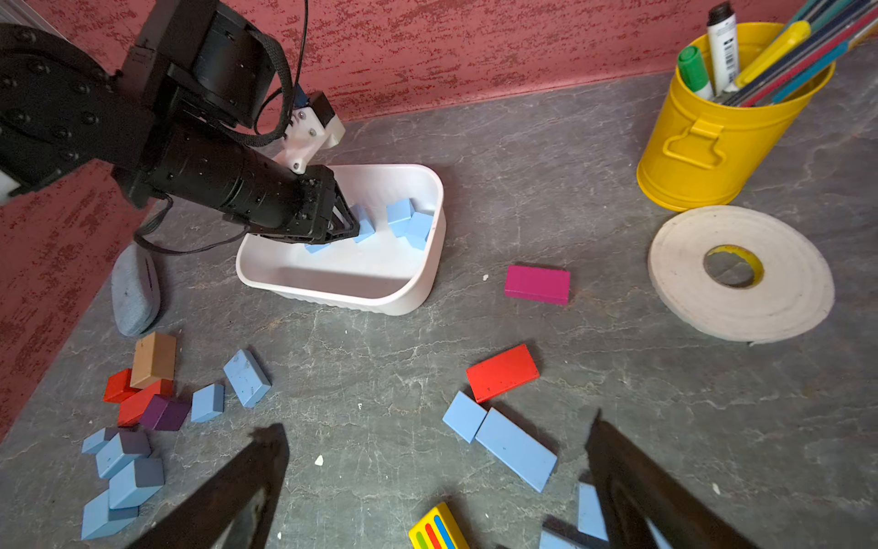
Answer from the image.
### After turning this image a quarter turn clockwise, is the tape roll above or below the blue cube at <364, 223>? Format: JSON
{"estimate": "below"}

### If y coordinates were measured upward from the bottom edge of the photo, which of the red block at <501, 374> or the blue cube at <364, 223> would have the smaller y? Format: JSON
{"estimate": "the red block"}

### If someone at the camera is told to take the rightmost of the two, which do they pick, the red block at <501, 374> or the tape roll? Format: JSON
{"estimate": "the tape roll"}

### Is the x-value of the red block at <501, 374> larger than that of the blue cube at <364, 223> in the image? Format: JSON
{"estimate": "yes"}

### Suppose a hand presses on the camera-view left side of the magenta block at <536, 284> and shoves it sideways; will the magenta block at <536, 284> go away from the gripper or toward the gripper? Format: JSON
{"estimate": "away from the gripper"}

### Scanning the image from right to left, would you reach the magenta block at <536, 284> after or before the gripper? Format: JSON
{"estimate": "before"}

